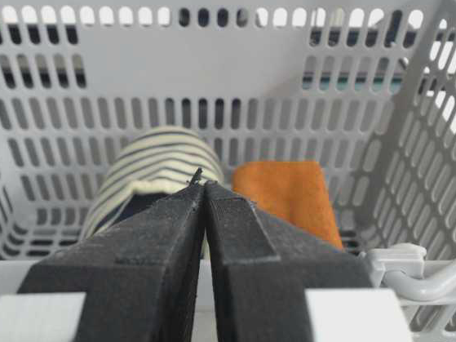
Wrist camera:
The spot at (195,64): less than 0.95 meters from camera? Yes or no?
yes
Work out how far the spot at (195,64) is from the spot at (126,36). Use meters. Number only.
0.056
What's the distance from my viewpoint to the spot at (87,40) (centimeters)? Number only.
37.6
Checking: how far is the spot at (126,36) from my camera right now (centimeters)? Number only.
37.8
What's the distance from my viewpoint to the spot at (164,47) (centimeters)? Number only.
38.6
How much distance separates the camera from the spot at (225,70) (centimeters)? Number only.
40.4
